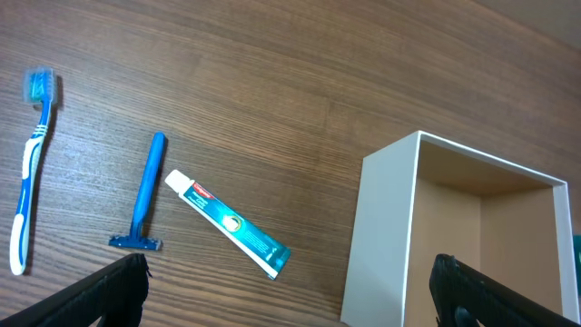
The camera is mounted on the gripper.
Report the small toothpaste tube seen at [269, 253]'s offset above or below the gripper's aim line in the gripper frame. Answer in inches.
5.5 down
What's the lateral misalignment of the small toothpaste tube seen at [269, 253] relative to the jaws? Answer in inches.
0.8 to the left
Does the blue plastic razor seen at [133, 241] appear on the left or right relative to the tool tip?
left
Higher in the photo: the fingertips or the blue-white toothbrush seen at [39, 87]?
the blue-white toothbrush seen at [39, 87]
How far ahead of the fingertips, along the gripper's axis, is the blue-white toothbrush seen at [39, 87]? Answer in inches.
7.9
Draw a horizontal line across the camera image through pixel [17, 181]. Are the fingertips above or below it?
below
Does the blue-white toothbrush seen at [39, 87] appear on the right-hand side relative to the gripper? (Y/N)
N
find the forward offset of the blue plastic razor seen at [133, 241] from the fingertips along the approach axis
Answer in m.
0.136
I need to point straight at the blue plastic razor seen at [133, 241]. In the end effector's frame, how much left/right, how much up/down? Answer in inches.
5.6 to the left, 4.2 down
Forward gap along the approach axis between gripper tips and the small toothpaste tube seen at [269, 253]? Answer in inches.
6.1
